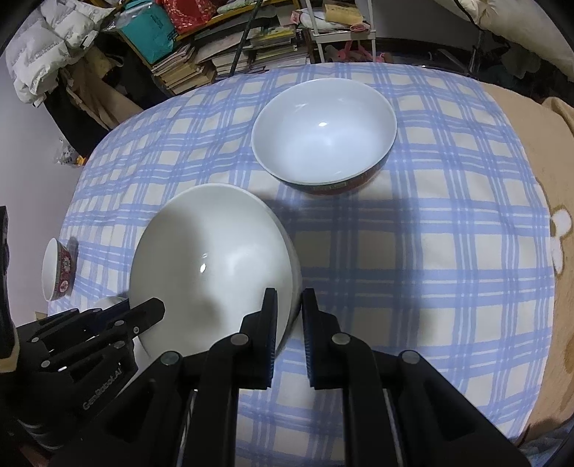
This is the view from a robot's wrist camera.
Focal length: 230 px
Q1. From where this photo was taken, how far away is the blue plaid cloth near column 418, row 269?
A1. About 14.5 centimetres.

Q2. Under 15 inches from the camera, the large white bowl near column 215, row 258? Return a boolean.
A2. True

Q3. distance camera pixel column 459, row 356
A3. About 11.4 centimetres.

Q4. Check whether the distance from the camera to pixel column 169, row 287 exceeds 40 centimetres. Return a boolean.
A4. False

